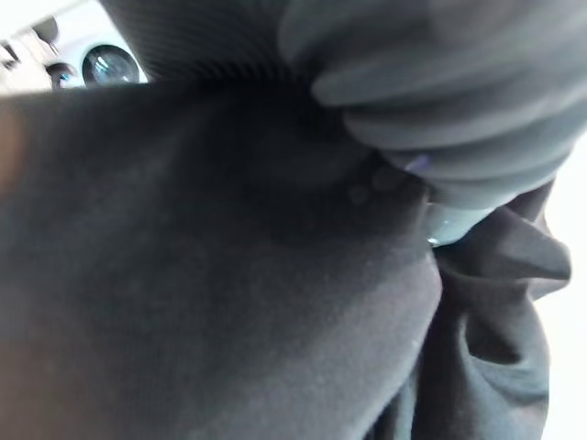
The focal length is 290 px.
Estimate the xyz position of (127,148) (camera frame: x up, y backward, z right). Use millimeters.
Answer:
(24, -80, -48)

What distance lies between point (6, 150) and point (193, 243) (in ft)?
0.18

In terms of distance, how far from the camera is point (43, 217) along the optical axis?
7.5 cm

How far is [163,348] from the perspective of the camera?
68 mm

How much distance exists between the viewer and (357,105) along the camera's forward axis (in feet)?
0.23

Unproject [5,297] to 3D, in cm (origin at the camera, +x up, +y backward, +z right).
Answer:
(-1.5, -6.9, -7.1)

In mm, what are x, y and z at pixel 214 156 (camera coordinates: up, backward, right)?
(23, -83, -25)

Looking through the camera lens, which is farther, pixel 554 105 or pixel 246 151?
pixel 246 151

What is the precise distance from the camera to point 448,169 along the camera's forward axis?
0.07 metres

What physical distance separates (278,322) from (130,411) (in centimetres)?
3.7

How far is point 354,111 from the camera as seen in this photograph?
0.233ft

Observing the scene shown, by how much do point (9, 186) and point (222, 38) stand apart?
67 millimetres

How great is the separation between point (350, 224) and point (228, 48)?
5.7cm

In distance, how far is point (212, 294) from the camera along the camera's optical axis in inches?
2.88

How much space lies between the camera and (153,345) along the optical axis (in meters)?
0.07

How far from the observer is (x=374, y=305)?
81 mm

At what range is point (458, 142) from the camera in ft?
0.22
